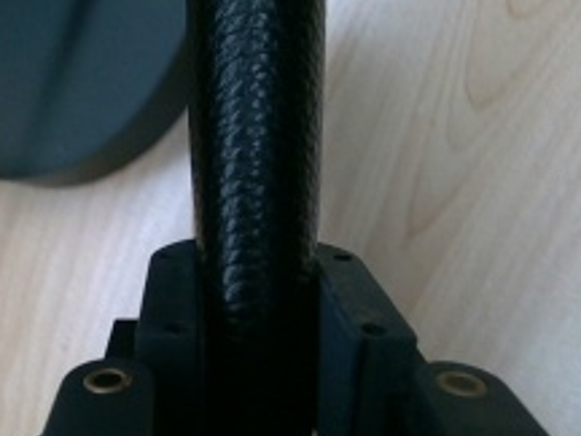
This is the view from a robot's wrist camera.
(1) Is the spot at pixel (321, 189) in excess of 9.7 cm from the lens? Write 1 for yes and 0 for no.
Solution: 1
